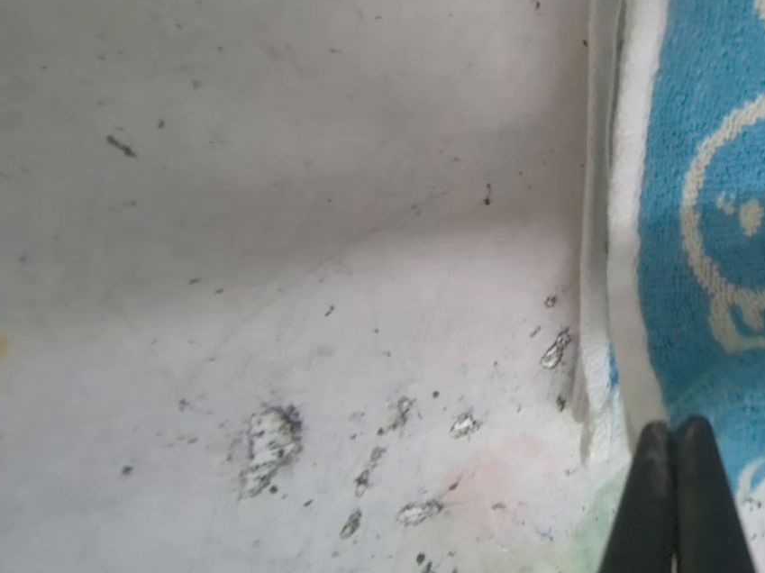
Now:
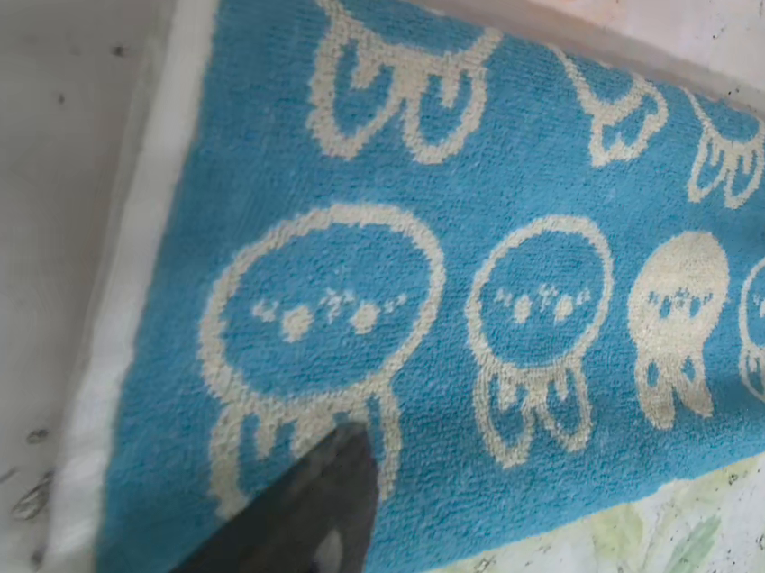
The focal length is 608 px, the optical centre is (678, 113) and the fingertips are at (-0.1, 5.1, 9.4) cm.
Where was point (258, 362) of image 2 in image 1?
[728, 254]
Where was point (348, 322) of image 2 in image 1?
out of view
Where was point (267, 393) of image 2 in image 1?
[739, 284]
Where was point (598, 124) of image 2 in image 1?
out of view
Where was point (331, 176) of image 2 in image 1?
out of view
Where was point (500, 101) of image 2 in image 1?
out of view
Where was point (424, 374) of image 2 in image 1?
out of view
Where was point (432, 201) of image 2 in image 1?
out of view
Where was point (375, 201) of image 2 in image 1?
out of view
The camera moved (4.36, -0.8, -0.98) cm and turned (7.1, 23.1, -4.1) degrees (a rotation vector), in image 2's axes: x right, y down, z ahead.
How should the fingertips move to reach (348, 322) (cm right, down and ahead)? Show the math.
Same point in image 1: out of view, so can't triangulate
Depth ≈ 14.7 cm
Right of the camera ≈ -8.0 cm
Down from the camera ≈ 4.7 cm
Offset = (right, down, depth) - fingertips = (-8.0, 4.7, 14.7) - (-0.1, 5.1, 9.4) = (-7.9, -0.4, 5.3) cm
If I closed now, would that point be between the fingertips? no
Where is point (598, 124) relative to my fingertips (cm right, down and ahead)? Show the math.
Same point in image 1: out of view, so can't triangulate
Depth ≈ 18.0 cm
Right of the camera = (x - centre x) · depth / focal length = (598 - 678) · 18.0 / 608 = -2.4 cm
Down from the camera = (y - centre y) · depth / focal length = (124 - 113) · 18.0 / 608 = 0.3 cm
Offset = (right, down, depth) - fingertips = (-2.4, 0.3, 18.0) - (-0.1, 5.1, 9.4) = (-2.3, -4.8, 8.6) cm
If I closed now, would that point be between the fingertips? no
